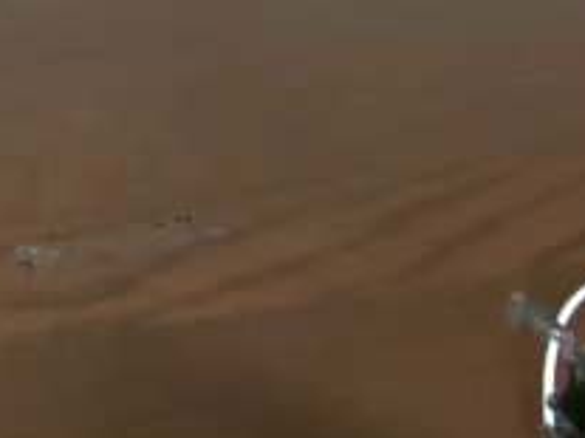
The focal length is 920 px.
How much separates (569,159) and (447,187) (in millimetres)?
58

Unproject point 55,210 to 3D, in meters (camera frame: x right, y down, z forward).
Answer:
(-0.095, -0.003, 0.362)

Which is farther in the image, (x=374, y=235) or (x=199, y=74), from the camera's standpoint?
(x=199, y=74)

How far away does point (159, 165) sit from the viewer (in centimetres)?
39.1

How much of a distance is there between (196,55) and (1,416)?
0.23 m

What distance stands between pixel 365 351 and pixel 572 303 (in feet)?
0.25

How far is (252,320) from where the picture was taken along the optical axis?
329 millimetres

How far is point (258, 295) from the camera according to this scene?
33.8 cm

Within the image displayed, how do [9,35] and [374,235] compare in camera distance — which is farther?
[9,35]

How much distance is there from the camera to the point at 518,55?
19.12 inches

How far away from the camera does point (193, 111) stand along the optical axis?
42.3 cm

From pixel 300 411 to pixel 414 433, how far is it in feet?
0.11

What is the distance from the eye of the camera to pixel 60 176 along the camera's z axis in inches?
14.95

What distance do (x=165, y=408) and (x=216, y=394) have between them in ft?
0.06

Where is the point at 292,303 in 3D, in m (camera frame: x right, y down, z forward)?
(-0.002, 0.029, 0.337)

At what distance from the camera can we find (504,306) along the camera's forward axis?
34.8cm

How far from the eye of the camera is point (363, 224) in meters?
0.37

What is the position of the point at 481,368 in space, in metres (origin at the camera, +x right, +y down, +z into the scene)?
(0.058, 0.047, 0.324)

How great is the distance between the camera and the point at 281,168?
0.40 m

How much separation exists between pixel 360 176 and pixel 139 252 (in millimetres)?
102
